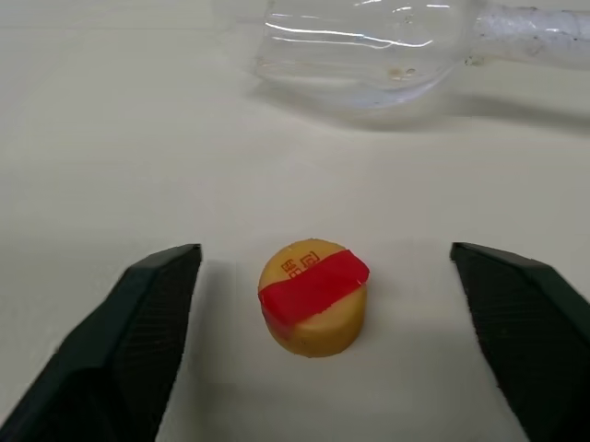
Question: Find the true width of the red strip. (Unit: centimeters)
Answer: Edge to edge, the red strip spans 1.1 centimeters.

Question: Could you tell me how long the red strip is in the real world (centimeters)?
Answer: Measured along its longest side, the red strip is about 2.8 centimeters.

Question: Tell me how far into the scene the red strip sits, measured from the camera. (Unit: centimeters)
Answer: In camera coordinates, the red strip has a depth of 8.8 centimeters.

